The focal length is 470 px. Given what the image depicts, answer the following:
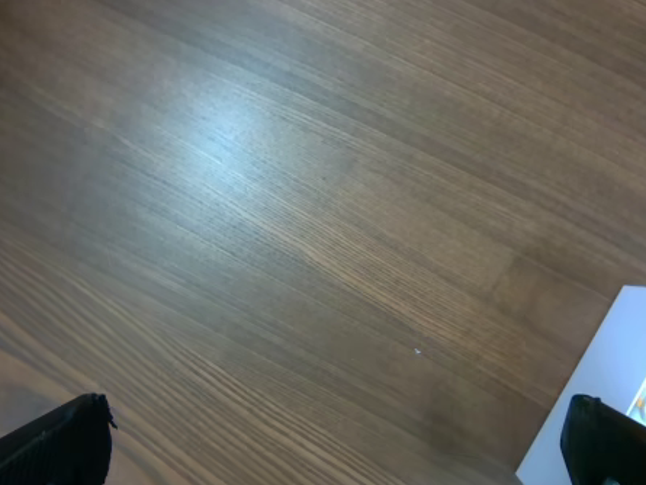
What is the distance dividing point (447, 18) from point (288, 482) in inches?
17.44

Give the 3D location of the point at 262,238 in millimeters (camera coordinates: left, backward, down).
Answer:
(55, -429, -3)

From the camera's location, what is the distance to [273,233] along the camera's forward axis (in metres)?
0.428

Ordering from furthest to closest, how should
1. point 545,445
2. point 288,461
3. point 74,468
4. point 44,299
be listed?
point 44,299 → point 288,461 → point 545,445 → point 74,468

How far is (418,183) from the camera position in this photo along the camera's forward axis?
42.1 centimetres

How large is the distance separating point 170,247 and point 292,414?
0.612ft

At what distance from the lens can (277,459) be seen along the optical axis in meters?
0.416

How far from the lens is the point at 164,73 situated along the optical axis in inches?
17.57

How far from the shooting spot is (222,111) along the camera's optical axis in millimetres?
439

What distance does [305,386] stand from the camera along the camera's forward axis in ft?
1.370

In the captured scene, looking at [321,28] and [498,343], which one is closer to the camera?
[498,343]

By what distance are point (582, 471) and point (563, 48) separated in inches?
17.00

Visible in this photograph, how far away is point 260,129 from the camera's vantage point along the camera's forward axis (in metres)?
0.435

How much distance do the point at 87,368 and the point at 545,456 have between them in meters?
0.405

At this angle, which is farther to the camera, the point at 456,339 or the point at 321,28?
the point at 321,28

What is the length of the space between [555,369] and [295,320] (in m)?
0.232

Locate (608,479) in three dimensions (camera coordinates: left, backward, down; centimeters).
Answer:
(-5.0, -7.8, 4.1)

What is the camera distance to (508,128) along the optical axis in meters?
0.417

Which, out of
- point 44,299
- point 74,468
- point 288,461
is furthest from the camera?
point 44,299

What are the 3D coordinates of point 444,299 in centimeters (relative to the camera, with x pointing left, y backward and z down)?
(-10.8, -41.2, 5.1)

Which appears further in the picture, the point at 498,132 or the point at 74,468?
the point at 498,132

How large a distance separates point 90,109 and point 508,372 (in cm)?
45.1

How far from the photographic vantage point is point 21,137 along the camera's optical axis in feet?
1.489
